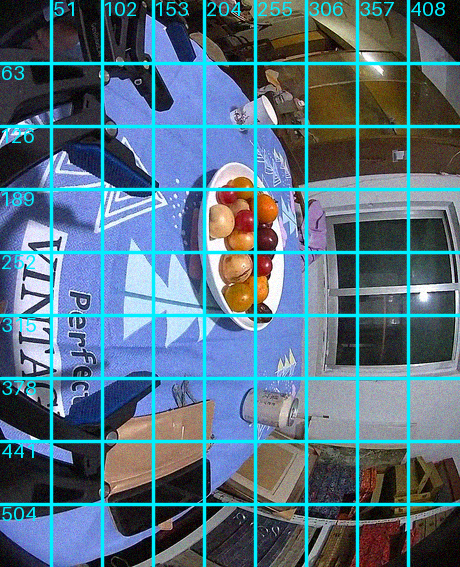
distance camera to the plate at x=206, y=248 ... 22.2 centimeters
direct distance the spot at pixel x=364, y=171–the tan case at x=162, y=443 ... 169.6 centimeters
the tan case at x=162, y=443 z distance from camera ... 18.6 centimeters
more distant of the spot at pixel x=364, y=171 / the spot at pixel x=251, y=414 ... the spot at pixel x=364, y=171
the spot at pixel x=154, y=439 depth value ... 17.9 centimeters
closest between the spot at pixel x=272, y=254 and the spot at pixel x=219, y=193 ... the spot at pixel x=219, y=193
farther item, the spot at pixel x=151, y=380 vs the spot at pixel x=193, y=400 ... the spot at pixel x=193, y=400
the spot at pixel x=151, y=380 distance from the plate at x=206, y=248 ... 15.1 centimeters
